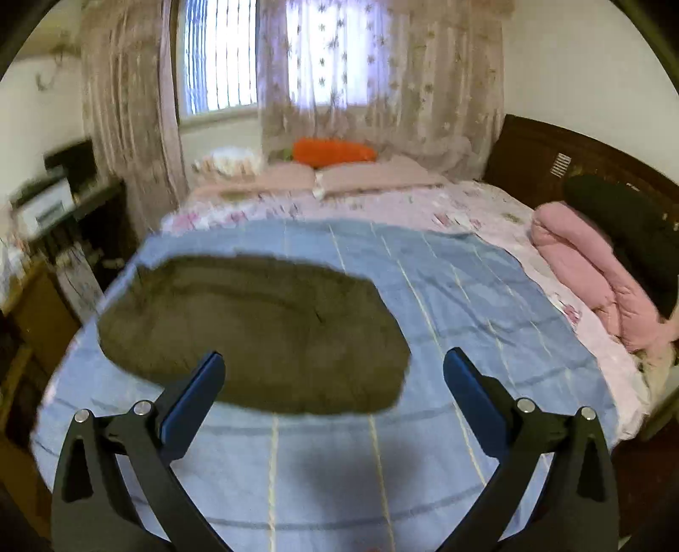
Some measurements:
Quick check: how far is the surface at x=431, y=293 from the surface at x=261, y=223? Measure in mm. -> 649 mm.
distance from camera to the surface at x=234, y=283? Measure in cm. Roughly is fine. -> 41 cm.
